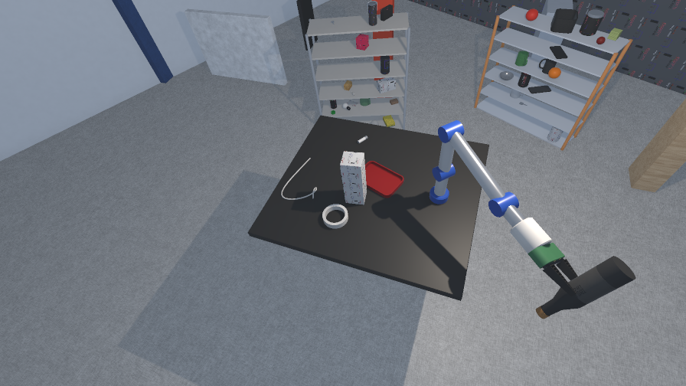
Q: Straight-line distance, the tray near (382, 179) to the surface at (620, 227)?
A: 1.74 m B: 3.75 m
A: A
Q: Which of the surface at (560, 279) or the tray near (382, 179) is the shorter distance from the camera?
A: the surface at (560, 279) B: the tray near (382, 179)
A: A
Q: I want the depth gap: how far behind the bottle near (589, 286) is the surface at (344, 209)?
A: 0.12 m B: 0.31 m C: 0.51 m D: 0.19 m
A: C
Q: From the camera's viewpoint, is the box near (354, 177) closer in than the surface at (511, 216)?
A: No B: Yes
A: A
